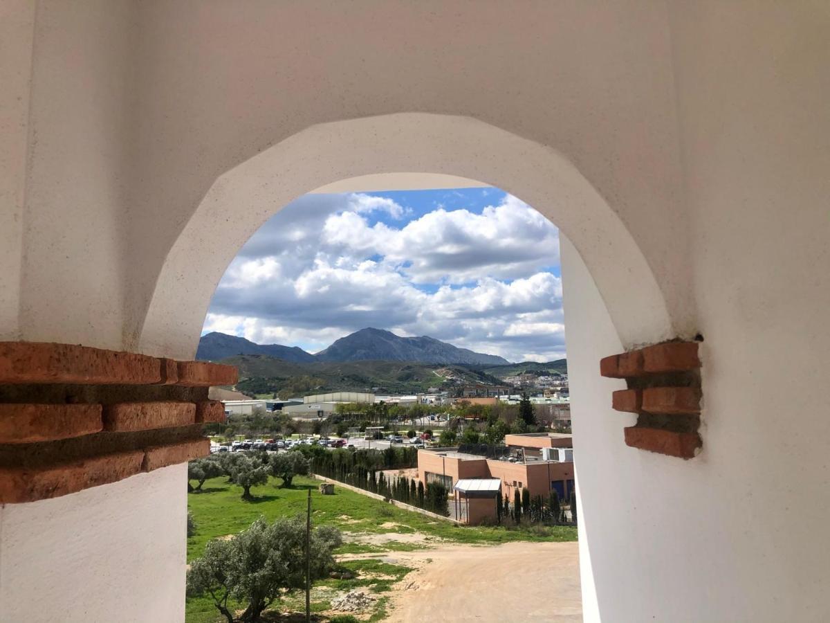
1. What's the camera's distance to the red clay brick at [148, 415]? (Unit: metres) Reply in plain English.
Seen from the camera, the red clay brick at [148, 415] lies at a depth of 1.33 m.
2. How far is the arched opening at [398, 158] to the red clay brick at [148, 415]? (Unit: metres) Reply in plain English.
The arched opening at [398, 158] and the red clay brick at [148, 415] sit about 0.69 m from each other.
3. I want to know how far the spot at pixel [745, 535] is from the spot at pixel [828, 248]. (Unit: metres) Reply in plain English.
The spot at pixel [745, 535] and the spot at pixel [828, 248] are 0.54 m apart.
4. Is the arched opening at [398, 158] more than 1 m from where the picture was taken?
yes
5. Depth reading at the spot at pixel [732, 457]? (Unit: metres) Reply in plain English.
The camera sees the spot at pixel [732, 457] at a depth of 1.31 m.
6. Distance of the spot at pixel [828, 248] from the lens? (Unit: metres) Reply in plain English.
The range from the camera to the spot at pixel [828, 248] is 1.26 m.
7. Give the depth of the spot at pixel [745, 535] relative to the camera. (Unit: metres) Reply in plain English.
The depth of the spot at pixel [745, 535] is 1.30 m.
